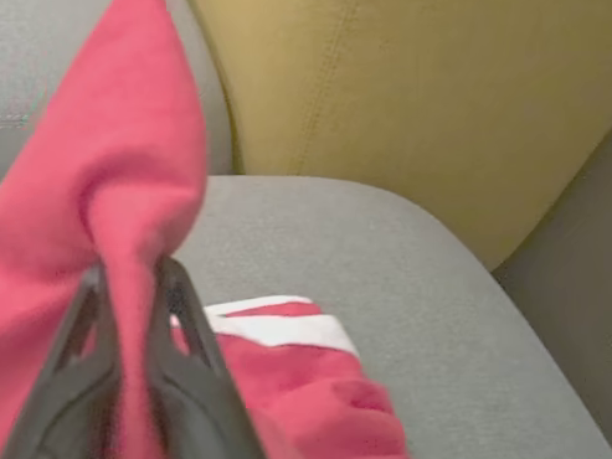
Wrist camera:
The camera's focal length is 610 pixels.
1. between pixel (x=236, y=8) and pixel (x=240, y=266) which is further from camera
Pixel (x=236, y=8).
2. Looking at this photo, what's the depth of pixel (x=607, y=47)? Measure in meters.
Approximately 0.512 meters.
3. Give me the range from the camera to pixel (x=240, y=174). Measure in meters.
Approximately 0.580 meters.
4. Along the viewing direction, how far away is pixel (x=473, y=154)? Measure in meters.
Approximately 0.552 meters.
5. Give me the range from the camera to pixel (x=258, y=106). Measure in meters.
Approximately 0.533 meters.
